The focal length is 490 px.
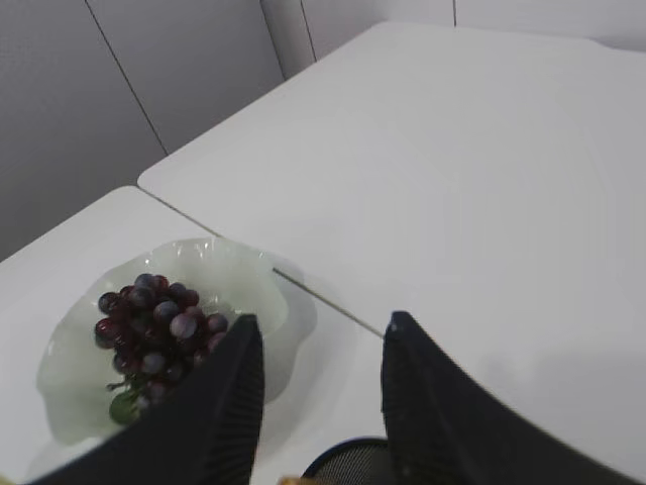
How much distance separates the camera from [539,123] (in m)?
0.62

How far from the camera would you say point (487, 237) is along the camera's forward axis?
19.38 inches

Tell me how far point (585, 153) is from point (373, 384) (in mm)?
361

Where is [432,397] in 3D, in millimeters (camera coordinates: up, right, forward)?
(-28, 17, 81)

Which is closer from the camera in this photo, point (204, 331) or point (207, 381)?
point (207, 381)

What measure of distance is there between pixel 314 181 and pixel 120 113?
0.64m

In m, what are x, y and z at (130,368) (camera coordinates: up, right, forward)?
(-0.106, -0.142, 0.365)

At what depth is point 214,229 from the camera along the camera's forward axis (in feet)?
2.00

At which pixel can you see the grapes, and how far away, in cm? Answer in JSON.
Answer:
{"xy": [151, 328], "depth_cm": 37.9}

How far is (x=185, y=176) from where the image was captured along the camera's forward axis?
725 mm

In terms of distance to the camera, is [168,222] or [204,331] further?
[168,222]

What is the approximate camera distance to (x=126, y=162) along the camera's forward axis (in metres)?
1.12

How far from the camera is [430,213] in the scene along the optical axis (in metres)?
0.54

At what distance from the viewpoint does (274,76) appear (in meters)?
1.37

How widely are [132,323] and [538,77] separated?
0.62 m

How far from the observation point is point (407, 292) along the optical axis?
46.3 cm

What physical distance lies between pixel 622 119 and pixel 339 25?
0.73m

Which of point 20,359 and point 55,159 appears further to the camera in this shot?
point 55,159
